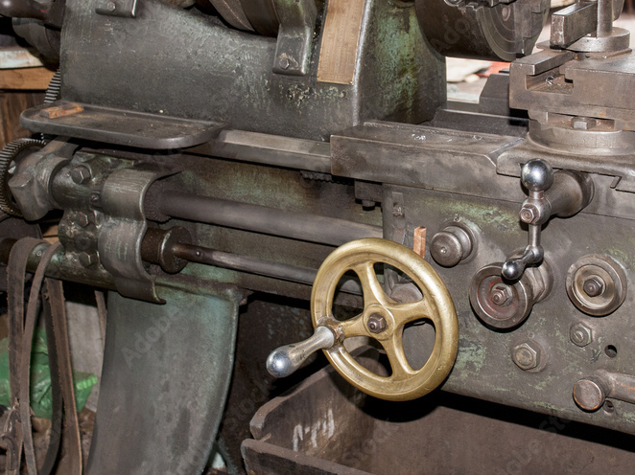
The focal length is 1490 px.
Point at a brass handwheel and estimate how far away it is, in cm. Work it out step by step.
Pixel: (386, 318)
Endpoints: (345, 245), (426, 393)
Size in pixels = sqrt((426 - 345)^2 + (393 - 245)^2) = 169 px
Real size ≈ 20.5 cm
Distance from the camera = focal length * real size / size in pixels = 1490 * 20.5 / 169 = 180.7 cm
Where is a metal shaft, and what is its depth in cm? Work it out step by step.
Pixel: (265, 219)
Endpoints: (159, 204), (382, 237)
Size in pixels = sqrt((382 - 159)^2 + (237 - 204)^2) = 225 px
Real size ≈ 30.7 cm
Distance from the camera = focal length * real size / size in pixels = 1490 * 30.7 / 225 = 203.3 cm
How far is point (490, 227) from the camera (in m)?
1.843
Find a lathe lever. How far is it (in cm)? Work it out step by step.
Pixel: (545, 208)
Endpoints: (509, 281), (563, 170)
Size in pixels = sqrt((563 - 509)^2 + (281 - 170)^2) = 123 px
Real size ≈ 14.0 cm
Distance from the camera = focal length * real size / size in pixels = 1490 * 14.0 / 123 = 169.6 cm
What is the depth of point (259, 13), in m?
2.029
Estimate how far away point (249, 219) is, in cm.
204.1
